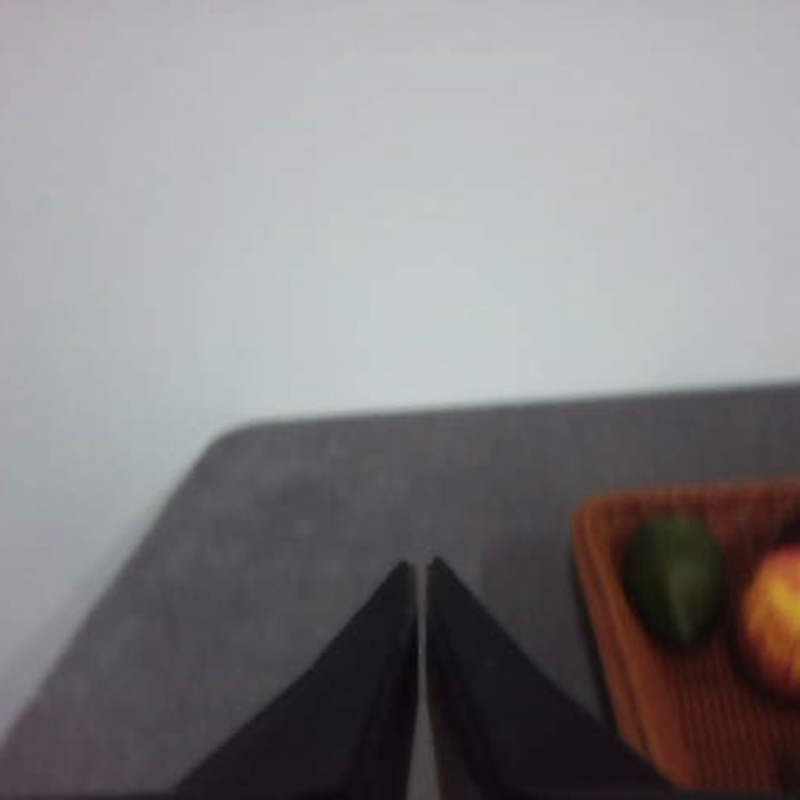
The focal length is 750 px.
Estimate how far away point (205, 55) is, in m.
0.648
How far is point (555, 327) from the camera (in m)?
0.746
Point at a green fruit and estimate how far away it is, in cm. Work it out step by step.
Location: (674, 565)
Opposite edges: (674, 517), (674, 644)
Span in the image = 644 − 517 = 127 px
Real span ≈ 7.3 cm
Distance = focal length × real span / span in the image = 750 × 7.3 / 127 = 43.1 cm
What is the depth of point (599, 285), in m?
0.727
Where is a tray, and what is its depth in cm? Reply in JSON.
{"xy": [689, 712], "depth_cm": 38.4}
